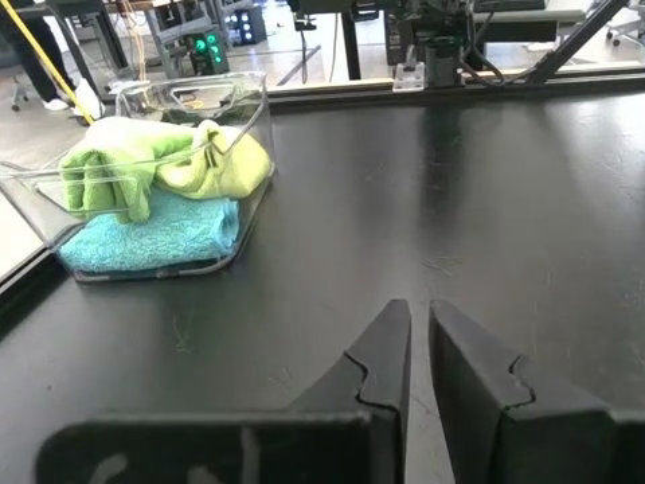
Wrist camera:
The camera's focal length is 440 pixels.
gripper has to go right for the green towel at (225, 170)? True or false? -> false
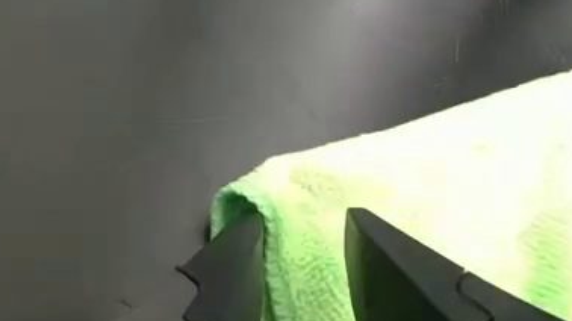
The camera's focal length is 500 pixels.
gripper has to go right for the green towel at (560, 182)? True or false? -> true
